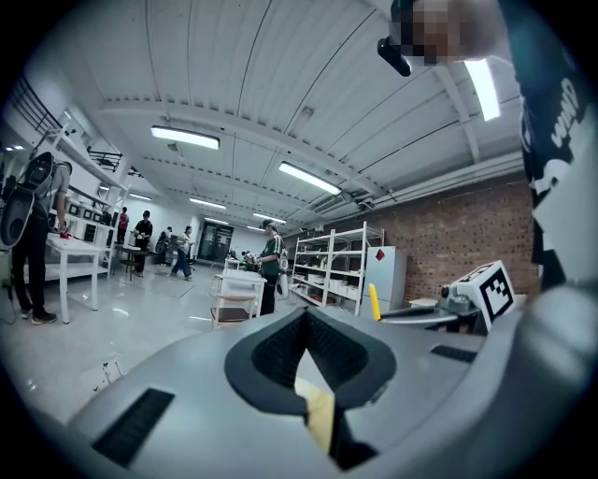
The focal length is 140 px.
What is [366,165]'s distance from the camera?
2277 millimetres

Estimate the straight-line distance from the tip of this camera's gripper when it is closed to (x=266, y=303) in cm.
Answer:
229.3

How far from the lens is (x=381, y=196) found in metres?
2.813

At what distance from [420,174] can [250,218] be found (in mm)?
5067

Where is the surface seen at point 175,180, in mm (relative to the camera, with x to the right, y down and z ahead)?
(-3942, -1822, 3376)

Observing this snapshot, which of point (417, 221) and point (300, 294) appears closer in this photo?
point (417, 221)

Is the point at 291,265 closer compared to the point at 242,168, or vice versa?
the point at 242,168

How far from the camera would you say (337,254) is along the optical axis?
10.403ft

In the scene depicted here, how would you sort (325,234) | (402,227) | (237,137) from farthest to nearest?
1. (325,234)
2. (402,227)
3. (237,137)

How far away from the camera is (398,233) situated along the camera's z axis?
2551 mm

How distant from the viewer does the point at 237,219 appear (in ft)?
15.834

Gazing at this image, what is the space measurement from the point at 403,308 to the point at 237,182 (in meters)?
4.696

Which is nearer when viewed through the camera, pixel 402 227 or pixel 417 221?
pixel 417 221

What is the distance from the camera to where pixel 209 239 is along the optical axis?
15.223 ft

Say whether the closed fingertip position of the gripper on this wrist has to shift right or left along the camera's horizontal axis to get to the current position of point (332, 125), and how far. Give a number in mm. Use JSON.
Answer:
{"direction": "right", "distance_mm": 431}

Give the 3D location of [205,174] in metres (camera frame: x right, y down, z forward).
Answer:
(-2.482, -1.652, 3.071)

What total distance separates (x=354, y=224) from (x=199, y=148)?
4103mm

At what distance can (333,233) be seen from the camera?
11.198 ft

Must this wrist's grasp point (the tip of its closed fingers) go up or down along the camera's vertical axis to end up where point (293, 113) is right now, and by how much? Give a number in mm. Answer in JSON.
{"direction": "up", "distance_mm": 1727}

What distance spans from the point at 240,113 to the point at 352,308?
4.315 meters

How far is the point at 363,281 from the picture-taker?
2.606 metres

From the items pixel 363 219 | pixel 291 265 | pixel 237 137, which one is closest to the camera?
pixel 237 137

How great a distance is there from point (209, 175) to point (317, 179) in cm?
282.6

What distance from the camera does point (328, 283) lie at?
10.399 feet

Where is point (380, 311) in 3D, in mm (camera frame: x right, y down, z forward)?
(1296, 1186, 1958)

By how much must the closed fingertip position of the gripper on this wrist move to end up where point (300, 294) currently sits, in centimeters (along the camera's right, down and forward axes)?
(-1.8, 164.5, 397.1)

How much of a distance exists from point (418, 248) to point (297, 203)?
324.2 cm
